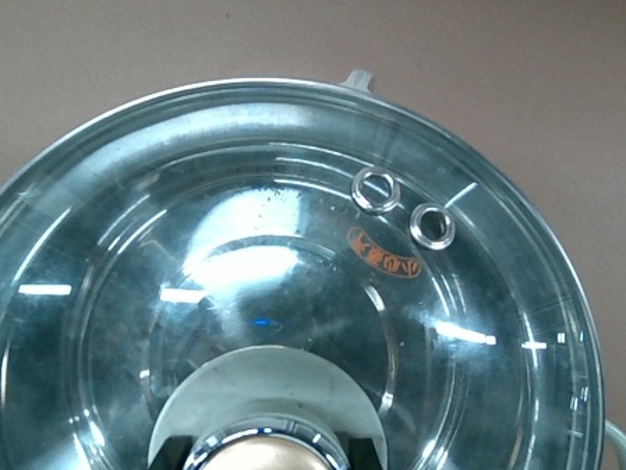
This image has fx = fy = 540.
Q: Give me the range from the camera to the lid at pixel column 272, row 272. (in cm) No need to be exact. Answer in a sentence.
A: It's about 21cm away.
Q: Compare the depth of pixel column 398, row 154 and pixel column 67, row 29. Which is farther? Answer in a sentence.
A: That would be pixel column 67, row 29.
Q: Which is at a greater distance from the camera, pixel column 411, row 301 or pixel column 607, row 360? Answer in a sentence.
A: Pixel column 607, row 360 is further.
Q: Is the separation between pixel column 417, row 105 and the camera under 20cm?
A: nope
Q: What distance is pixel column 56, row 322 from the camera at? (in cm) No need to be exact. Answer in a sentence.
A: I'd estimate 20cm.
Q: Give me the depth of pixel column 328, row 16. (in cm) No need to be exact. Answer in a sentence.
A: It's roughly 33cm from the lens.
